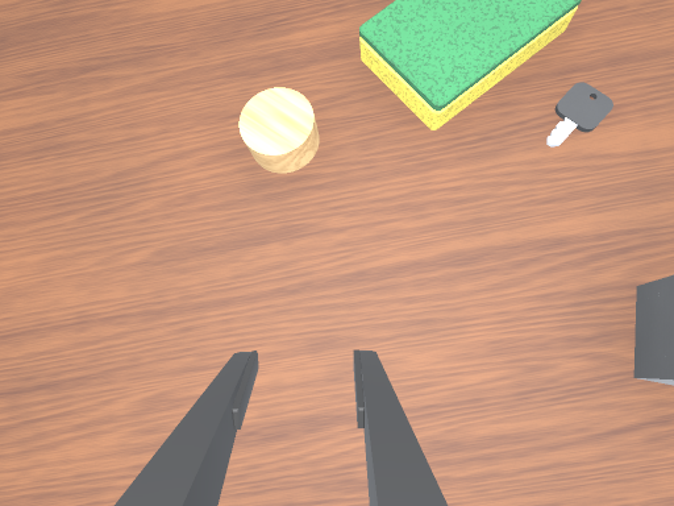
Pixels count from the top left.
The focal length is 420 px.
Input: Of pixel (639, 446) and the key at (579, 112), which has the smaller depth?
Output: pixel (639, 446)
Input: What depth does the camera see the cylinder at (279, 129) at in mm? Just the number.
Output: 224
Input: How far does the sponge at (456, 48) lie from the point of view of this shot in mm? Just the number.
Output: 222
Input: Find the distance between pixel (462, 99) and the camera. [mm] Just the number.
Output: 227
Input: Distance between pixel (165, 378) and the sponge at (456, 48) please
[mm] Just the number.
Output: 229
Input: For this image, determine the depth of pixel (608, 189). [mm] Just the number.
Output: 222
